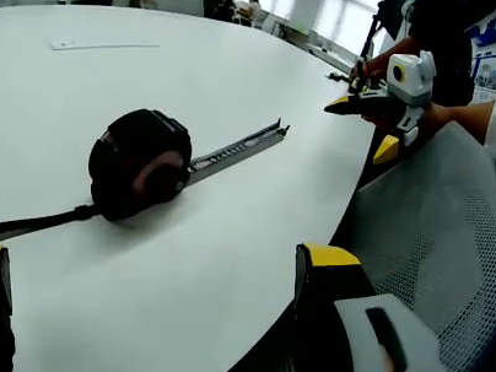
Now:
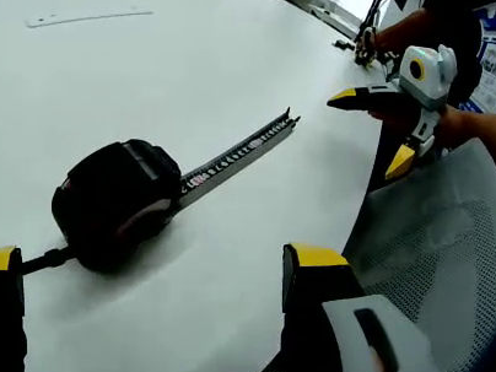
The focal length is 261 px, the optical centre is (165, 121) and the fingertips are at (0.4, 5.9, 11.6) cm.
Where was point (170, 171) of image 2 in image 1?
[183, 131]
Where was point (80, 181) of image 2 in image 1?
[117, 133]
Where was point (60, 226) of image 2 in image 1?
[95, 176]
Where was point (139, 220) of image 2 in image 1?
[158, 169]
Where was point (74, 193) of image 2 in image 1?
[111, 144]
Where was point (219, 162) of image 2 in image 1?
[219, 154]
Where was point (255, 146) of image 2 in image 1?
[251, 145]
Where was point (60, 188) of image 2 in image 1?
[100, 141]
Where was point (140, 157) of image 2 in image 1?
[161, 118]
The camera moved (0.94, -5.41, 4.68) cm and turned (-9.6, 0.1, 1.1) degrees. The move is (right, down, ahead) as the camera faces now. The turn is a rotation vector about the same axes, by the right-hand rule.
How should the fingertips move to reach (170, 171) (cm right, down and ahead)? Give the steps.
In image 1: (183, 131)
Lens distortion: small
Without the rotation = (183, 131) rotated by (9.6, -0.1, -1.1) degrees = (182, 87)
Parallax in y = 87 - 171 = -84 px
Pixels from centre = 87 - 121 = -34 px
Depth = (focal length · move down - pixels from centre · move ahead) / parallax = (261 · (-5.41) - (-34) · 4.68) / (-84) = (-1412.01 - (-159.12)) / (-84) = -1252.89 / (-84) = 14.9 cm
Right of the camera = (x - centre x) · depth / focal length = (170 - 165) · 14.9 / 261 = 0.3 cm
Down from the camera = (y - centre y) · depth / focal length = (171 - 121) · 14.9 / 261 = 2.9 cm
From the fingertips = (right, down, depth) - fingertips = (0.3, 2.9, 14.9) - (0.4, 5.9, 11.6) = (-0.1, -3.0, 3.3) cm
Would the fingertips close on that exact spot? no
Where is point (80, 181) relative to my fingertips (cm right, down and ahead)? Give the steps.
In image 1: (117, 133)
Lens distortion: small
Without the rotation = (117, 133) rotated by (9.6, -0.1, -1.1) degrees = (116, 90)
Parallax in y = 90 - 181 = -91 px
Pixels from centre = 90 - 121 = -31 px
Depth = (focal length · move down - pixels from centre · move ahead) / parallax = (261 · (-5.41) - (-31) · 4.68) / (-91) = (-1412.01 - (-145.08)) / (-91) = -1266.93 / (-91) = 13.9 cm
Right of the camera ≈ -4.7 cm
Down from the camera ≈ 3.3 cm
From the fingertips = (right, down, depth) - fingertips = (-4.7, 3.3, 13.9) - (0.4, 5.9, 11.6) = (-5.1, -2.6, 2.3) cm
Would the fingertips close on that exact spot? no
